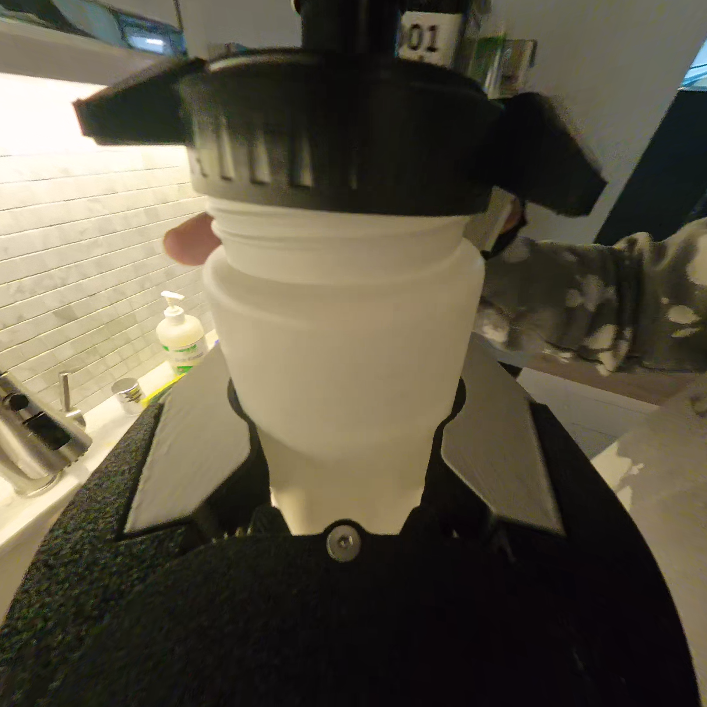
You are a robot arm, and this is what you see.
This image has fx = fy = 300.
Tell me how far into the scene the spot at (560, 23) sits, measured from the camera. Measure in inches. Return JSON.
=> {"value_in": 44.1}
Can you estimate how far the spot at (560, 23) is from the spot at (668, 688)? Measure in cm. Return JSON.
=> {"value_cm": 184.2}
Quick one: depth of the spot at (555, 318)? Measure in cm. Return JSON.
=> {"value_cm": 24.8}
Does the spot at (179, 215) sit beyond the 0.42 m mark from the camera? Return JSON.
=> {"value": true}
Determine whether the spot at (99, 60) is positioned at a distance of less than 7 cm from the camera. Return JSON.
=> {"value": false}
